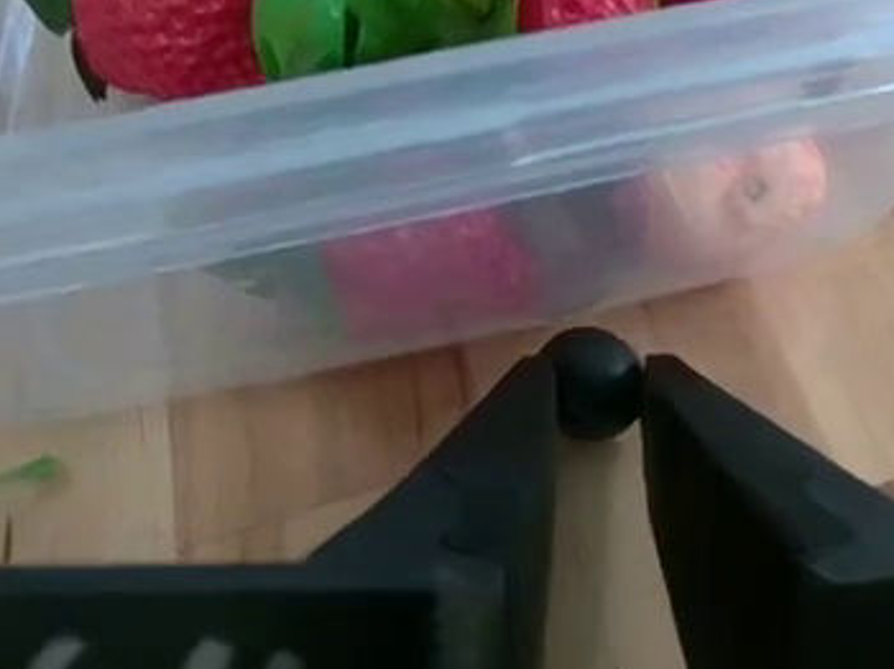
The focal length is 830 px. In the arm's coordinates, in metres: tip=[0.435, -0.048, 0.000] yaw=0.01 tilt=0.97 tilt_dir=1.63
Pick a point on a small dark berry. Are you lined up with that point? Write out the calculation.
Small dark berry: at (593, 381)
Spot straight below the gripper: (606, 391)
Gap right in the image ≈ -0.002 m
Gap up in the image ≈ 0.000 m
Image right, in the arm's axes = (cos(yaw), sin(yaw)) = (cos(0.01), sin(0.01)) = (1.000, 0.010)
Image up, in the arm's axes = (-sin(yaw), cos(yaw)) = (-0.010, 1.000)
Move = gap right * image right + gap up * image up = -0.002 * (1.000, 0.010) + 0.000 * (-0.010, 1.000) = (-0.002, 0.000) m
Target = tip + move = (0.435, -0.048) + (-0.002, 0.000) = (0.433, -0.048) m
Length of the move = sqrt((-0.002)^2 + 0.000^2) = 0.002 m
Lined up (within 0.02 m)? 0.002 < 0.02, so yes
